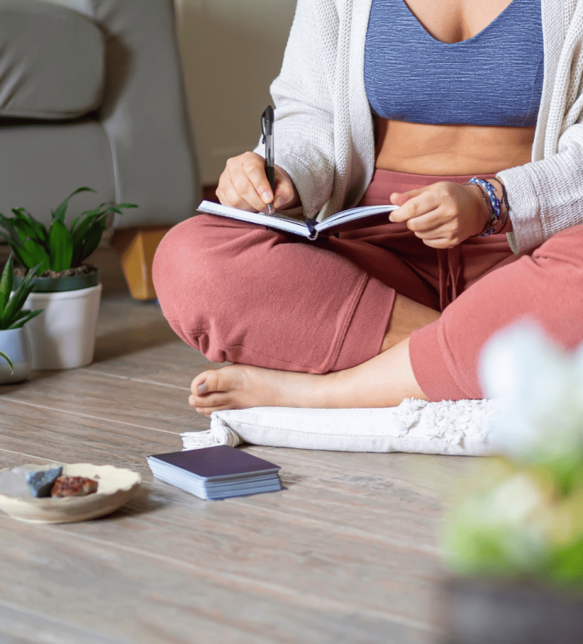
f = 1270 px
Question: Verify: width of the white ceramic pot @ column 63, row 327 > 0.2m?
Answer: No.

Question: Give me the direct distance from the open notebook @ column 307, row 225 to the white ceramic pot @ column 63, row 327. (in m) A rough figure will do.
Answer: I'd say 0.6m.

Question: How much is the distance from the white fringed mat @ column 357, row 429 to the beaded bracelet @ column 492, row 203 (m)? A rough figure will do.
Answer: Straight line: 0.3m.

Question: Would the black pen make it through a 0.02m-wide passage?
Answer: Yes.

